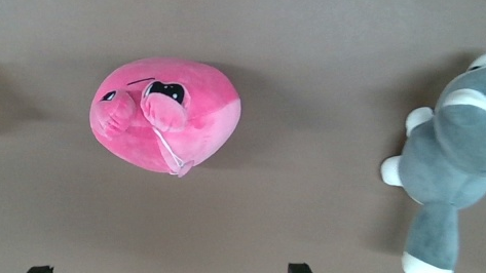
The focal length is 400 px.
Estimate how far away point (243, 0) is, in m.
0.534
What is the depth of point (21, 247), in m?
0.696
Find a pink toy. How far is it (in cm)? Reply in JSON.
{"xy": [163, 114], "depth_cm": 39.2}
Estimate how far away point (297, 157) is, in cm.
56.7
